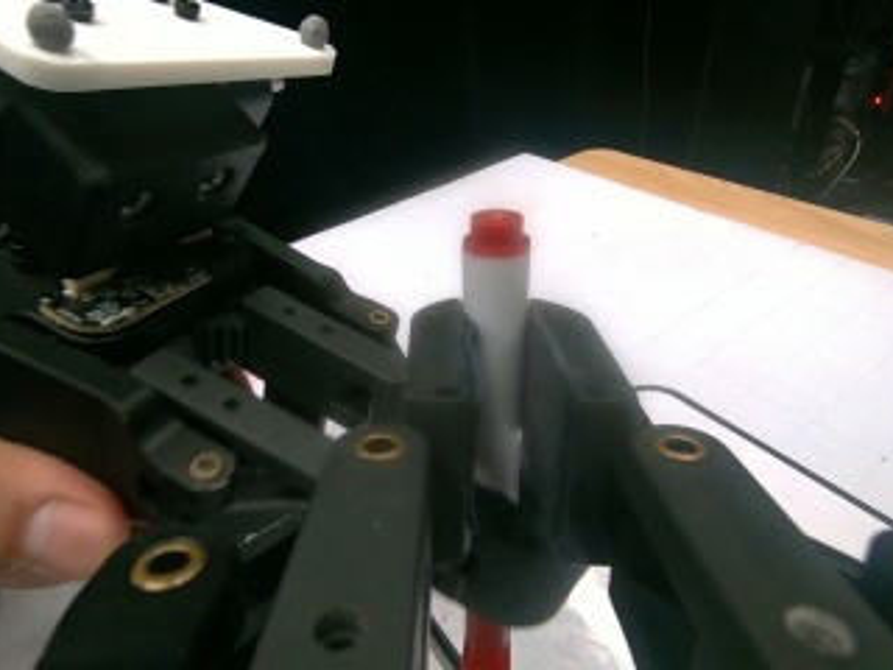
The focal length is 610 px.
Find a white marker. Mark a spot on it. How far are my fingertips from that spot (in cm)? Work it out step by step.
Where the fingertips would meet: pixel (493, 381), depth ≈ 11.2 cm
White marker: pixel (498, 241), depth ≈ 9.5 cm
Forward = object depth - fingertip depth = 9.5 - 11.2 = -1.7 cm
Right of the fingertips ≈ -0.1 cm
Down from the fingertips ≈ -2.3 cm
Straight-line distance = √(forward² + right² + down²) = √((-1.7)² + (-0.1)² + (-2.3)²) = 2.9 cm
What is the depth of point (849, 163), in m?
1.64
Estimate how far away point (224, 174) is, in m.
0.13
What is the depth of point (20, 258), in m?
0.13
